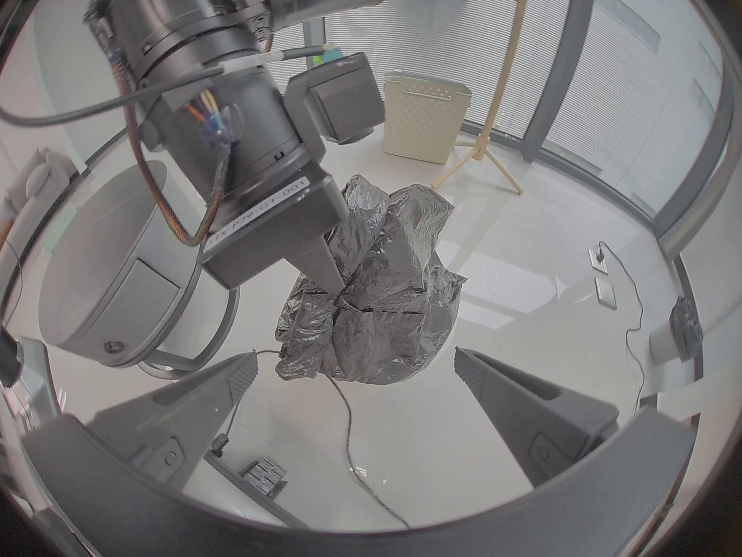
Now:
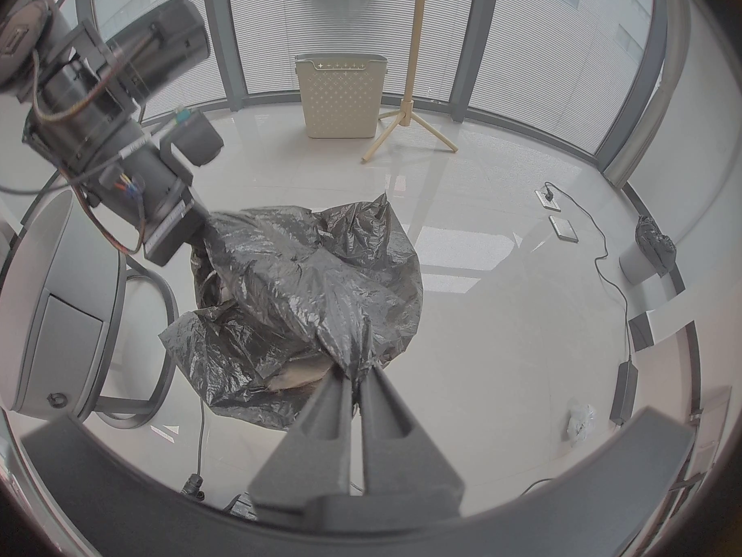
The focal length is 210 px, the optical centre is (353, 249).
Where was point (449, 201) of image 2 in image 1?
[504, 242]
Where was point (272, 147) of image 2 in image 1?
[349, 154]
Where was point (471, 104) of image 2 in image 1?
[545, 145]
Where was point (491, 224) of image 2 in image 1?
[538, 273]
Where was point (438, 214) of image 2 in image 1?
[491, 253]
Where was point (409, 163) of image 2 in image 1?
[474, 197]
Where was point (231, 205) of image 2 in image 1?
hidden
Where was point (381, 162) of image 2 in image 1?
[447, 190]
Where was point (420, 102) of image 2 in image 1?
[495, 135]
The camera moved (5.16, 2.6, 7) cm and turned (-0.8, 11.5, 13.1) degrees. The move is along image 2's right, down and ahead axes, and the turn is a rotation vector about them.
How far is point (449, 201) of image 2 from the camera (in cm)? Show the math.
In image 1: (504, 242)
Lens distortion: too large to triangulate
Estimated depth ≈ 68.3 cm
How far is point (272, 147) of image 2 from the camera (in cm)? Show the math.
In image 1: (349, 154)
Lens distortion: too large to triangulate
Estimated depth ≈ 86.7 cm
